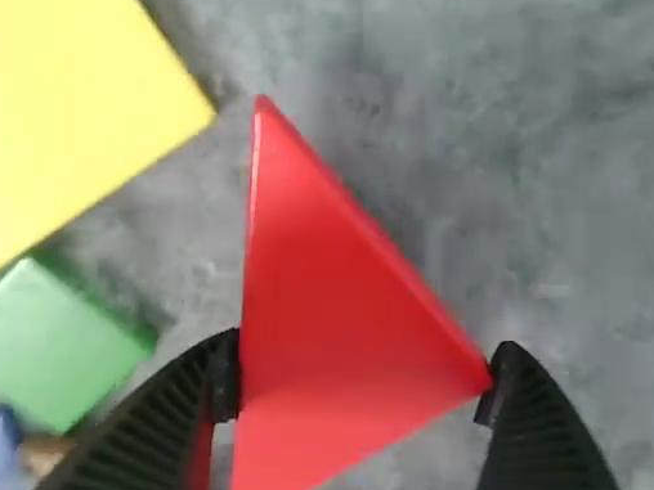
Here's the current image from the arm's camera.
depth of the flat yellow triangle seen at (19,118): 106 mm
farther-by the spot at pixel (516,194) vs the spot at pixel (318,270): 20 mm
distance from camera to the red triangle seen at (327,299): 105 mm
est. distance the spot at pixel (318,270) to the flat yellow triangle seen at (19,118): 62 mm
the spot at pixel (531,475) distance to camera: 87 mm
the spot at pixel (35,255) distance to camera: 123 mm
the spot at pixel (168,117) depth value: 107 mm
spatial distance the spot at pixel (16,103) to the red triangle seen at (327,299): 67 mm
